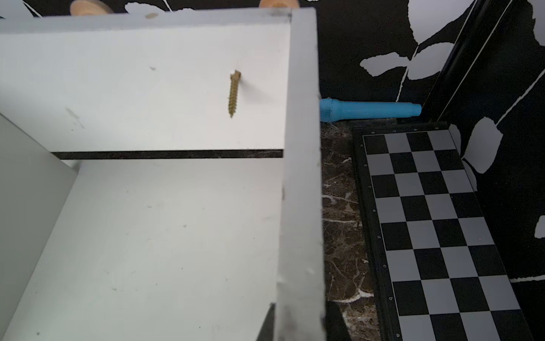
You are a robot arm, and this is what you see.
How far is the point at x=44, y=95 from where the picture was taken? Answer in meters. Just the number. 0.158
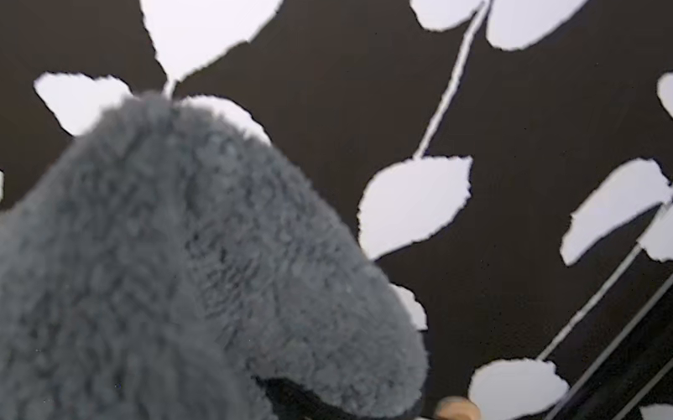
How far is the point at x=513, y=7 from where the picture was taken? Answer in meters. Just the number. 0.458
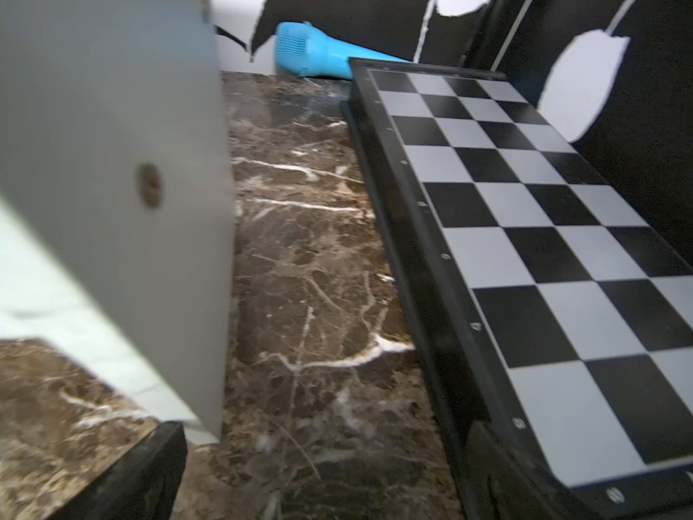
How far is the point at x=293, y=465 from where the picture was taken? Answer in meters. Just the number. 0.130
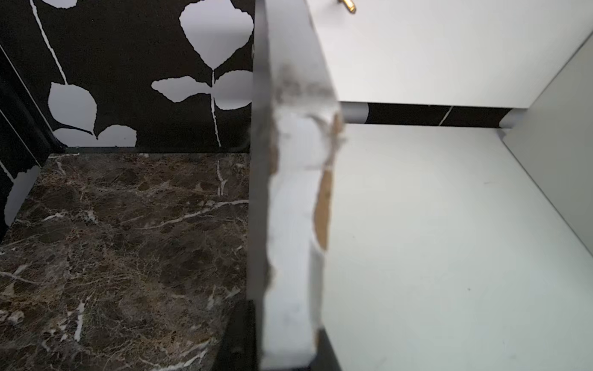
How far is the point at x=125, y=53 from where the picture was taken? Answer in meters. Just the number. 0.376
